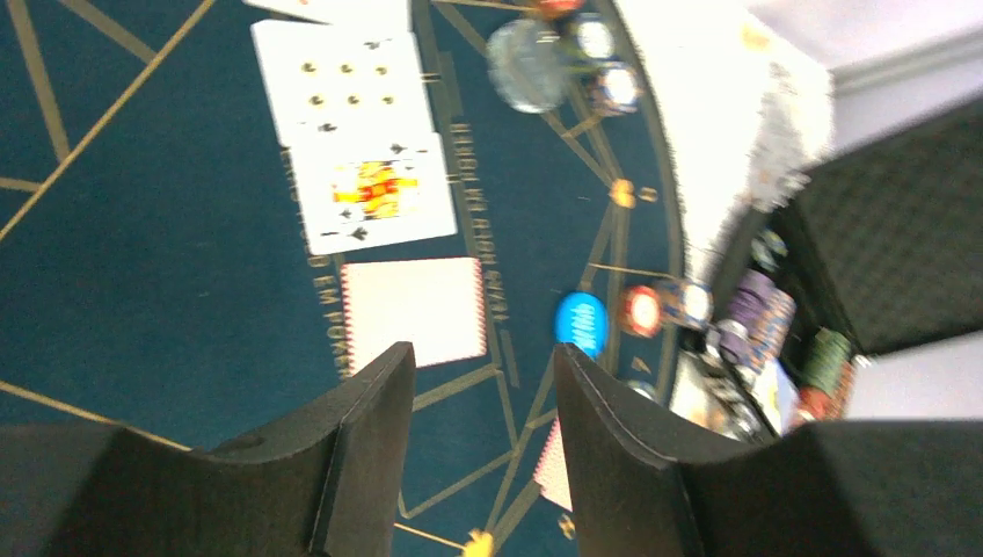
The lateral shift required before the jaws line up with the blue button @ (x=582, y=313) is 69 millimeters to the right.
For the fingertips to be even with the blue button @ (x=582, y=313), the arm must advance 143 millimeters.
